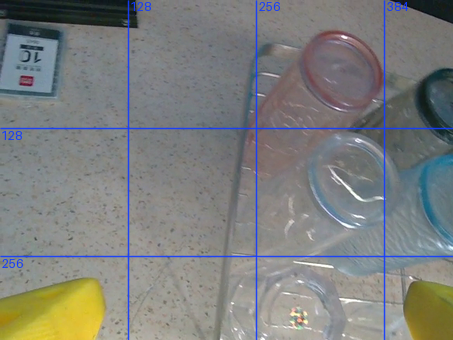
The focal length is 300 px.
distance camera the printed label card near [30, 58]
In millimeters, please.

307 millimetres

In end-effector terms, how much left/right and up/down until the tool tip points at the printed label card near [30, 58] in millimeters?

230 millimetres left, 50 millimetres up

